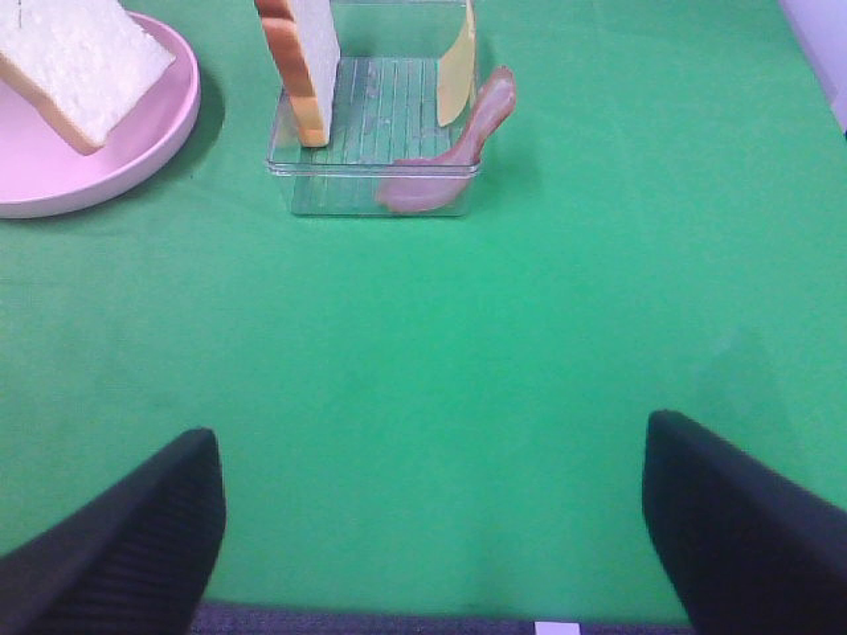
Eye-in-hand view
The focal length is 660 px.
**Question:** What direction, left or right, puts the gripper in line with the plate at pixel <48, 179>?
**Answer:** left

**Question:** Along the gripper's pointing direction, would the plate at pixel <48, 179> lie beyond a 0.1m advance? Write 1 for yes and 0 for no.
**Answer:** 1

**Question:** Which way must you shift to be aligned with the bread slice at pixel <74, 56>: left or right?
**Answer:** left

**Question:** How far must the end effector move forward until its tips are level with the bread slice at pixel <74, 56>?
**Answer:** 0.343m

